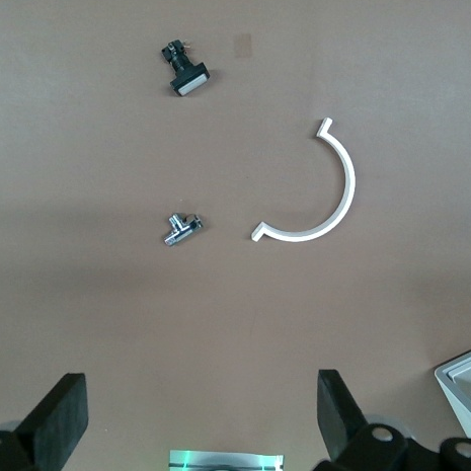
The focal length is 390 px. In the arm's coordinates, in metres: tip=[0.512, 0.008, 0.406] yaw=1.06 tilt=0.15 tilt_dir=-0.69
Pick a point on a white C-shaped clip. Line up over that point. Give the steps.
White C-shaped clip: at (325, 227)
Where the gripper would land: (229, 208)
Error right in the image ≈ 0.136 m
Error up in the image ≈ -0.026 m
Image right, in the arm's axes = (cos(yaw), sin(yaw)) = (cos(1.06), sin(1.06)) = (0.489, 0.872)
Image up, in the arm's axes = (-sin(yaw), cos(yaw)) = (-0.872, 0.489)
Move = error right × image right + error up × image up = 0.136 × (0.489, 0.872) + (-0.026) × (-0.872, 0.489) = (0.089, 0.106) m
Target = tip + move = (0.512, 0.008) + (0.089, 0.106) = (0.601, 0.114) m
Length of the move = √(0.089² + 0.106²) = 0.138 m
Lined up before moving (within 0.02 m)? 0.138 ≥ 0.02, so no
